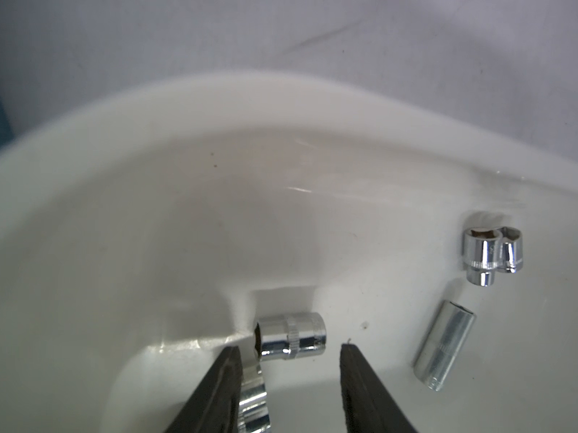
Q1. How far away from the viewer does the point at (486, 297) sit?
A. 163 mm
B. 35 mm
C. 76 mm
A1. A

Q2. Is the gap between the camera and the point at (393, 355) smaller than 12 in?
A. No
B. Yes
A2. B

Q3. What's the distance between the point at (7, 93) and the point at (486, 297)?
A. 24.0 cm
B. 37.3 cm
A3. A

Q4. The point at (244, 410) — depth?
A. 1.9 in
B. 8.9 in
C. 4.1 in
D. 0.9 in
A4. C

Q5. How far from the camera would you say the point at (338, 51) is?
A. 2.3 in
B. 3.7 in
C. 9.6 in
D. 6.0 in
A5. B

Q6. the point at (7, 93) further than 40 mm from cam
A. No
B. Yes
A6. B

